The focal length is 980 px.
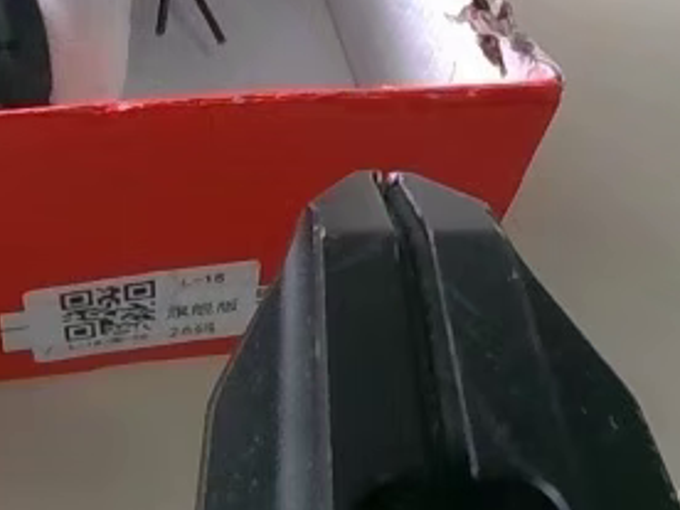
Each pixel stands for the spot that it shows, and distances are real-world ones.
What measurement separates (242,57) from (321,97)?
0.350 ft

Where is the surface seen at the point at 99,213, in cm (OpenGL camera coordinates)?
(-3.7, 0.7, -15.0)

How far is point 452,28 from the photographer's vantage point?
0.186 m

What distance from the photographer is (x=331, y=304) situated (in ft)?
0.218

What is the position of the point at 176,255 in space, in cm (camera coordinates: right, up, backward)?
(-2.8, 0.0, -16.4)

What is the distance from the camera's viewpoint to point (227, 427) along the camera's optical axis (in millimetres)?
66

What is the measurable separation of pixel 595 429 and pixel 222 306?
0.123m

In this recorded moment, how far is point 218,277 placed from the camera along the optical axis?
0.172 m

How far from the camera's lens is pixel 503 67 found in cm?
17.1

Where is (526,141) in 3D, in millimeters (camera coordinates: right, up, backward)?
(32, 20, -167)

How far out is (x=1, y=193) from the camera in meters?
0.140

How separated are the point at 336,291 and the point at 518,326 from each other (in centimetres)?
1.3

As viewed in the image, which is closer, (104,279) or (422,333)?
(422,333)

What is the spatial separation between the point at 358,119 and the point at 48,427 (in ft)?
0.280

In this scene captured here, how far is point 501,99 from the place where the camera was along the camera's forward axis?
15.6 centimetres

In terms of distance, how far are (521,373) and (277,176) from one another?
3.75 inches

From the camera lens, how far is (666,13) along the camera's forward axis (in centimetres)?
30.3

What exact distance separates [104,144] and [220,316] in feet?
0.176

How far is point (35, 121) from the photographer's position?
13.1 cm
